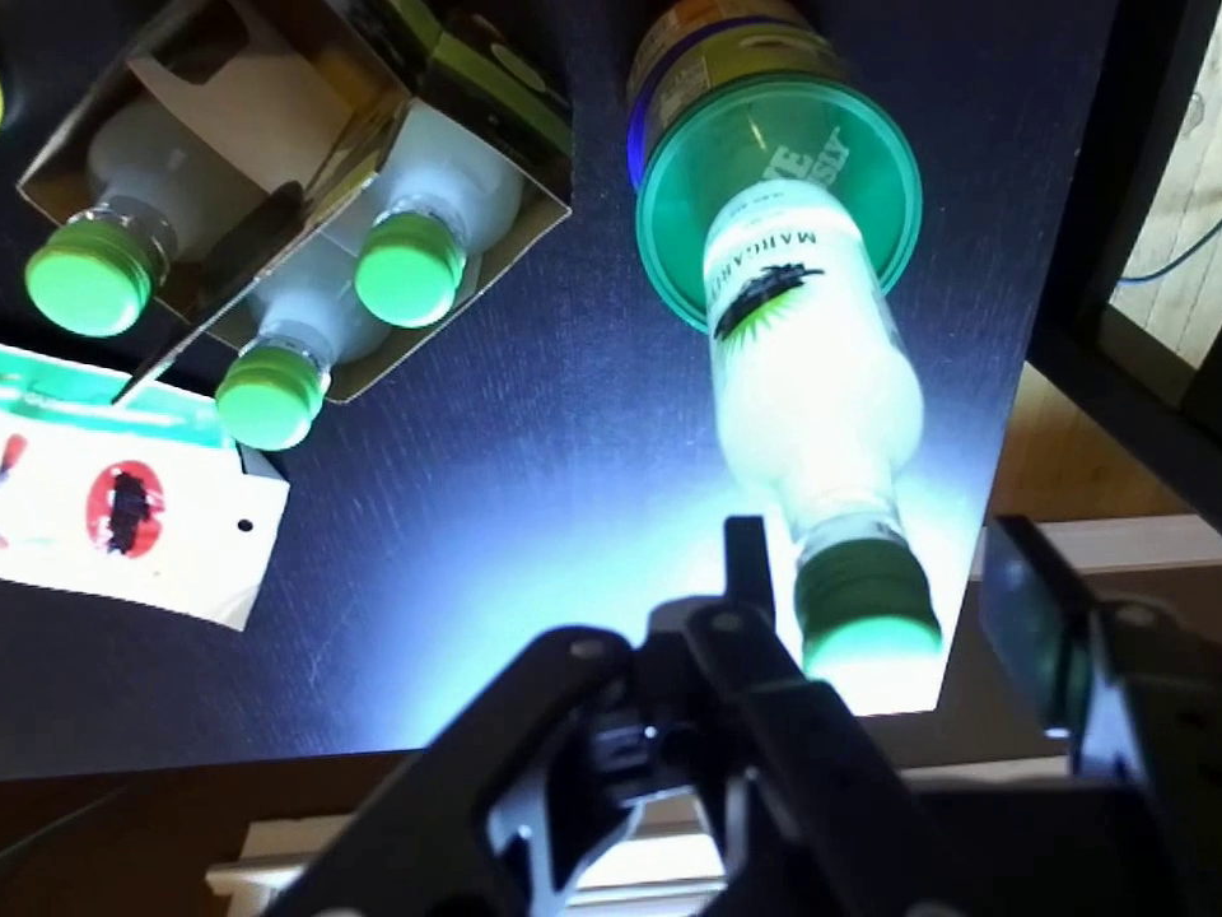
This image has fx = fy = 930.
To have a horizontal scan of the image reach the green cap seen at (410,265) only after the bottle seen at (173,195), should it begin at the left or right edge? Left
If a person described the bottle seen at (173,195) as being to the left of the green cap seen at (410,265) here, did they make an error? No
